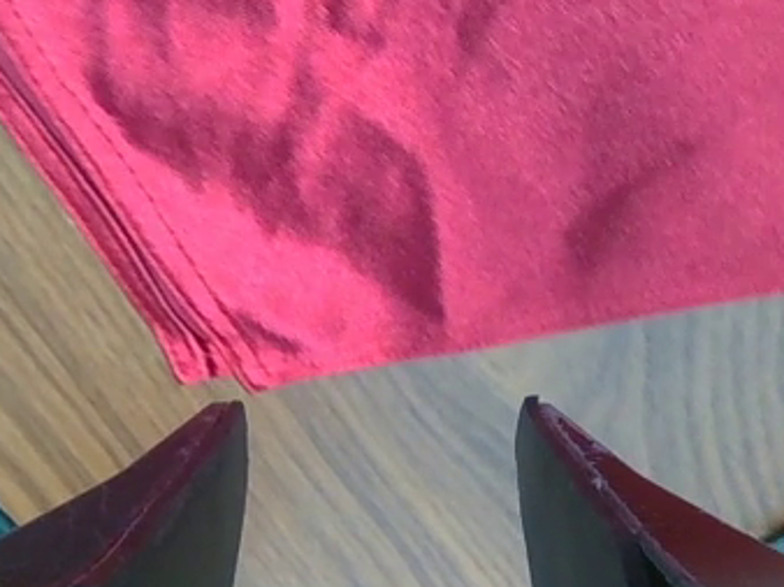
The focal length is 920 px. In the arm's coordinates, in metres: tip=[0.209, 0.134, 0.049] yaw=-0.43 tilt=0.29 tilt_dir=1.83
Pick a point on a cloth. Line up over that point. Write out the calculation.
Cloth: pixel (402, 47)
Going straight down, the gripper lands at: (419, 273)
Error right in the picture: about -0.005 m
Error up in the picture: about 0.046 m
Picture right, in the arm's axes = (cos(yaw), sin(yaw)) = (cos(-0.43), sin(-0.43)) = (0.909, -0.417)
Picture up, in the arm's axes = (-sin(yaw), cos(yaw)) = (0.417, 0.909)
Move = error right * picture right + error up * picture up = -0.005 * (0.909, -0.417) + 0.046 * (0.417, 0.909) = (0.015, 0.044) m
Goal = tip + move = (0.209, 0.134) + (0.015, 0.044) = (0.224, 0.178) m
Distance to move = sqrt(0.015^2 + 0.044^2) = 0.046 m
Lined up to begin with (within 0.02 m)? 0.046 >= 0.02, so no
